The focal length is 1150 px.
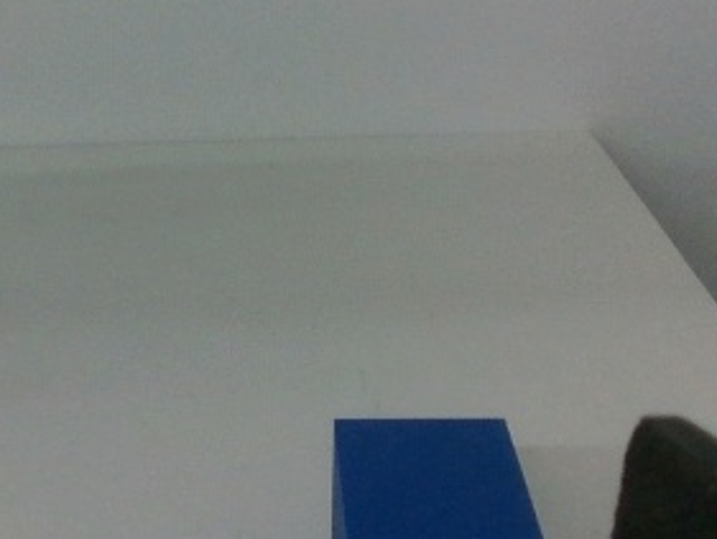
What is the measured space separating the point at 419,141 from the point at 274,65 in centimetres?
9.3

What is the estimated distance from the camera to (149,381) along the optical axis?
0.443 metres

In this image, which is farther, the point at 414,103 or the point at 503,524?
the point at 414,103

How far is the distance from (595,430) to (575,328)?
0.067m

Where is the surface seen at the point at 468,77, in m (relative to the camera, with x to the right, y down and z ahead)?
(0.060, -0.105, 0.643)

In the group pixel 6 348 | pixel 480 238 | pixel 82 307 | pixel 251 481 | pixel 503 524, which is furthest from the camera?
pixel 480 238

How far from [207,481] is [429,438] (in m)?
0.096

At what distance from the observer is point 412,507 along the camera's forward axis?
12.30 inches

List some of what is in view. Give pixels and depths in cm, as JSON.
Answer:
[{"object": "blue cube", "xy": [432, 532], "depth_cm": 30.6}]

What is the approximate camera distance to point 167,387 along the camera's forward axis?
0.441 meters

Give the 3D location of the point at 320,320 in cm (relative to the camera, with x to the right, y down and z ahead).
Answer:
(-1.6, 2.1, 48.9)

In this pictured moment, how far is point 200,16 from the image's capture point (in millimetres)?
604

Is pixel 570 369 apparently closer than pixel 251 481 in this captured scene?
No

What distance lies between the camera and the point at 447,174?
24.33 inches

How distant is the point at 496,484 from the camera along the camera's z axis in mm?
323

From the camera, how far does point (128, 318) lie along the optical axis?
1.586 feet

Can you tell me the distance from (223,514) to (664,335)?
206mm

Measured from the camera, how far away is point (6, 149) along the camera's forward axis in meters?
0.626
